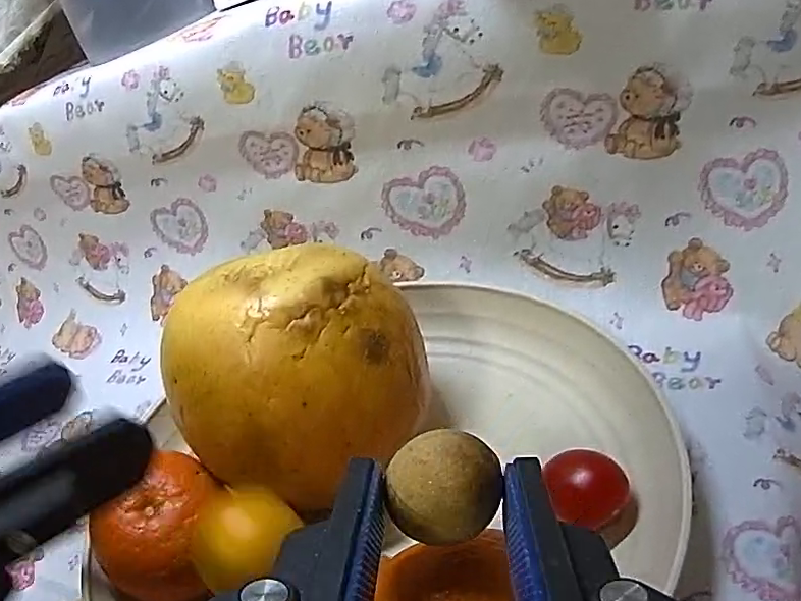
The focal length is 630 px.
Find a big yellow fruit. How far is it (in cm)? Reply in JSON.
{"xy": [292, 360], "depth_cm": 16.4}
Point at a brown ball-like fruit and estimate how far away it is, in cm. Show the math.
Position in the image: (445, 480)
Opposite edges: (443, 429), (443, 544)
Size in pixels = 544 - 429 = 115 px
True size ≈ 2.2 cm
Depth = focal length × true size / size in pixels = 630 × 2.2 / 115 = 12.1 cm
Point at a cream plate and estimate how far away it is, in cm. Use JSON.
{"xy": [525, 374], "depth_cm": 22.9}
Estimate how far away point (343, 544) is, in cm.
8.9
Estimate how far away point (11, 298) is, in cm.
35.8
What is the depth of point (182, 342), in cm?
17.6
